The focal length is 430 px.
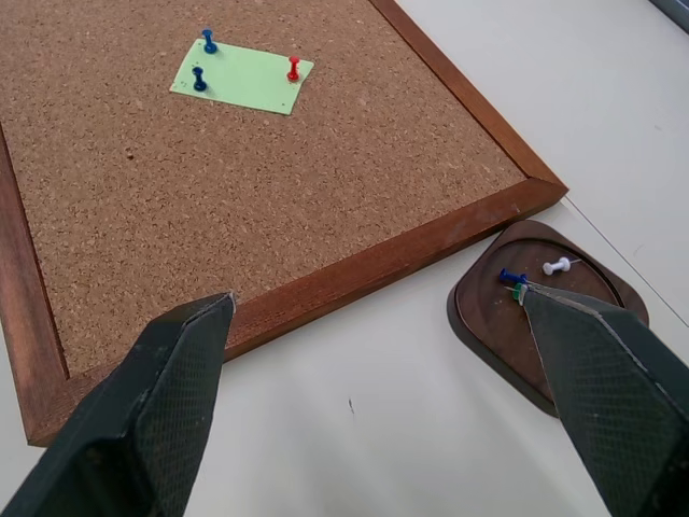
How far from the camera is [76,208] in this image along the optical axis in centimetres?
21.0

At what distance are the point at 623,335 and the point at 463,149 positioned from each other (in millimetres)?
210

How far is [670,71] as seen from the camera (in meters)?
0.343

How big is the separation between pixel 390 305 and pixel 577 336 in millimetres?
134

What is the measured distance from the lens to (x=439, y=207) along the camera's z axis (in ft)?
0.779

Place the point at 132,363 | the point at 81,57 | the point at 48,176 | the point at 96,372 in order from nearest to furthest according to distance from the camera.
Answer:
the point at 132,363 < the point at 96,372 < the point at 48,176 < the point at 81,57

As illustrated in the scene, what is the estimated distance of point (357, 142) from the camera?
0.253 meters

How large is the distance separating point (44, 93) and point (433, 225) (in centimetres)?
23.5

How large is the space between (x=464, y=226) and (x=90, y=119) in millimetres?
218

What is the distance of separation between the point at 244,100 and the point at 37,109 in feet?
0.379

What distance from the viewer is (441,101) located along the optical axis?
279 mm

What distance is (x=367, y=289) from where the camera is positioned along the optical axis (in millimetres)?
210

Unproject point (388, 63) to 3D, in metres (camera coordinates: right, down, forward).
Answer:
(0.036, -0.136, 0.291)

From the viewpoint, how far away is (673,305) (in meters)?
0.235

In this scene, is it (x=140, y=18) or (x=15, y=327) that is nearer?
(x=15, y=327)

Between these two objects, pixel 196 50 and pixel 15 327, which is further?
pixel 196 50

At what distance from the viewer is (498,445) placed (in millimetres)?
189

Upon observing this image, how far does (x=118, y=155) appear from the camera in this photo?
0.746ft

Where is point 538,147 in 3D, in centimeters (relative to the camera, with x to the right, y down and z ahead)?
(13.6, -7.5, 28.1)

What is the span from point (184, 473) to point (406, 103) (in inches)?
10.04

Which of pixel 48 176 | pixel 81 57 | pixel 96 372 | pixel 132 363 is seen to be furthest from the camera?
pixel 81 57

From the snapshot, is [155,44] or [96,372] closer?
[96,372]

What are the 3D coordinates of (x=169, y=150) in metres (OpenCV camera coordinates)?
(-0.092, -0.060, 0.233)
